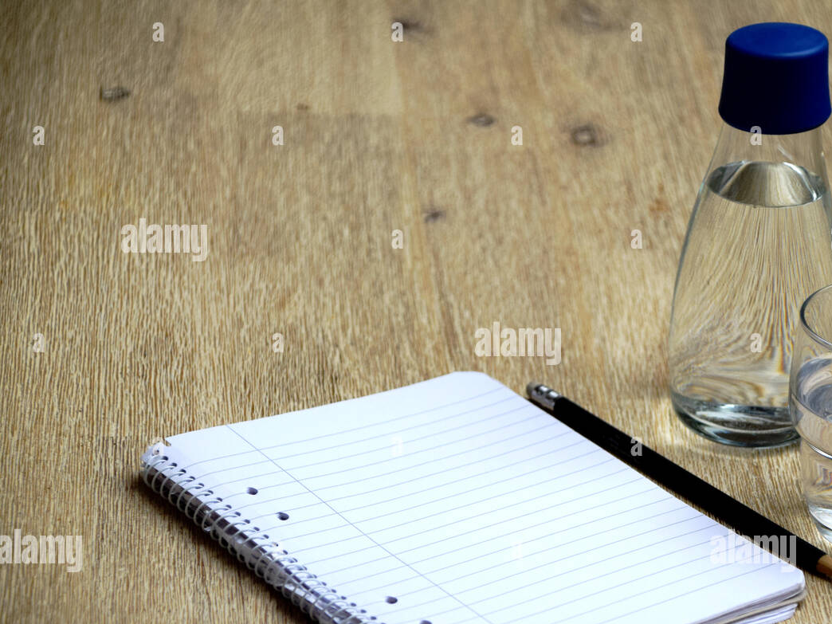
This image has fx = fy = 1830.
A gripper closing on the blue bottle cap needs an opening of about 1.9 in.
